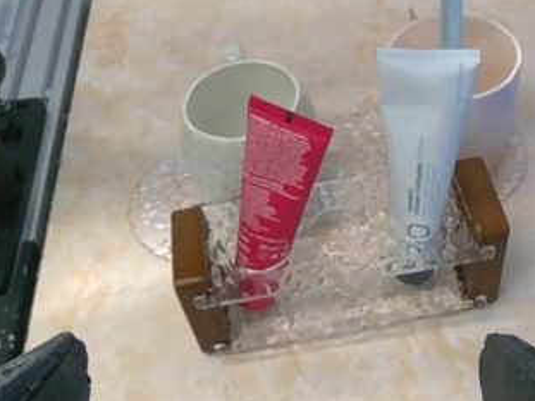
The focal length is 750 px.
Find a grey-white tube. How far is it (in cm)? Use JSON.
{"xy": [427, 78], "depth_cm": 35.1}
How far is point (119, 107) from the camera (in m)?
0.627
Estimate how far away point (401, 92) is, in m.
0.361
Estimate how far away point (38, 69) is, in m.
0.665
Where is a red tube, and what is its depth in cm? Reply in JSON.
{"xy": [289, 140], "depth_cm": 37.4}
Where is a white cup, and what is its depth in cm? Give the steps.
Pixel: (250, 78)
Edges: (188, 170), (282, 67)
Apparent size = √((282 − 188)² + (170 − 67)²) = 139 px
Actual size ≈ 9.3 cm
Depth = focal length × actual size / apparent size = 750 × 9.3 / 139 = 50.2 cm
